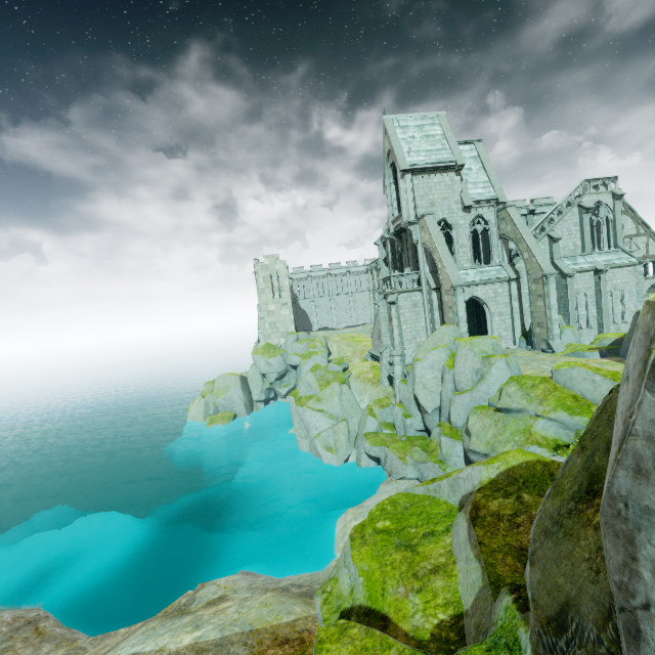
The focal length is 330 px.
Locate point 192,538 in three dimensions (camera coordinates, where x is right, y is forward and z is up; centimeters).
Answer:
(-920, 2239, -1445)

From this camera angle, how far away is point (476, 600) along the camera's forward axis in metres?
3.97

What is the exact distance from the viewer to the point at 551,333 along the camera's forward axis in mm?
23672

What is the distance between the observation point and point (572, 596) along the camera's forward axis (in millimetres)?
2254

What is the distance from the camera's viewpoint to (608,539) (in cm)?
143

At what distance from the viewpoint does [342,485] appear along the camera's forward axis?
25.6 m

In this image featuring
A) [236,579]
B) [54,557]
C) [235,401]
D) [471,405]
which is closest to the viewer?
[236,579]

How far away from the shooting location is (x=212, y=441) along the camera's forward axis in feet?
133

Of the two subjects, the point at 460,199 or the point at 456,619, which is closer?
the point at 456,619

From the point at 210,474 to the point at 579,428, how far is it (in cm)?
3520

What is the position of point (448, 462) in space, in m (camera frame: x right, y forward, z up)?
(6.77, 18.28, -7.51)

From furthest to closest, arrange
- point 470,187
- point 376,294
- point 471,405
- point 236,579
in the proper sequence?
point 376,294, point 470,187, point 471,405, point 236,579

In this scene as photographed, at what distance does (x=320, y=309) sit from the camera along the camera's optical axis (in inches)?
2478

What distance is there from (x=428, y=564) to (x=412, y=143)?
98.5 feet

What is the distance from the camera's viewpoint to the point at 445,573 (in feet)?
15.6

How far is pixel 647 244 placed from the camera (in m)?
33.7

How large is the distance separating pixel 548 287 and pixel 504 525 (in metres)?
23.7

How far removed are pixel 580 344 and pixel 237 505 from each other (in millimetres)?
29524

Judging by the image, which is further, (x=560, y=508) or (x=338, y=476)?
(x=338, y=476)

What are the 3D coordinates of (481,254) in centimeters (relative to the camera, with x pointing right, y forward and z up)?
(1317, 2800, 626)

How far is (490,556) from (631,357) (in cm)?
404

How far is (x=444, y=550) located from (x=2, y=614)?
2266 centimetres

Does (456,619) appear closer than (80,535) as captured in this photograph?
Yes
